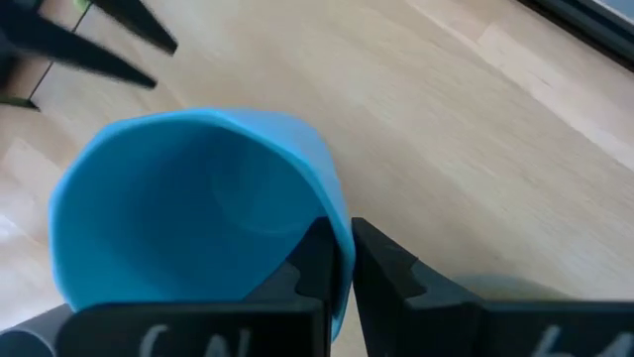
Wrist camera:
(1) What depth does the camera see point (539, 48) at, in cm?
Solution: Estimated at 29.5 centimetres.
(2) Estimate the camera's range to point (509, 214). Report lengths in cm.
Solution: Somewhere near 17.0 centimetres.
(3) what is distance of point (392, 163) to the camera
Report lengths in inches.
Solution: Roughly 7.1 inches.
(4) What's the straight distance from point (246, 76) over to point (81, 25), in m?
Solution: The distance is about 0.122 metres.
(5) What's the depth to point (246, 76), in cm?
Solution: It's about 19.4 centimetres away.
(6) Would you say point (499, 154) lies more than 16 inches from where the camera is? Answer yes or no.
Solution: no
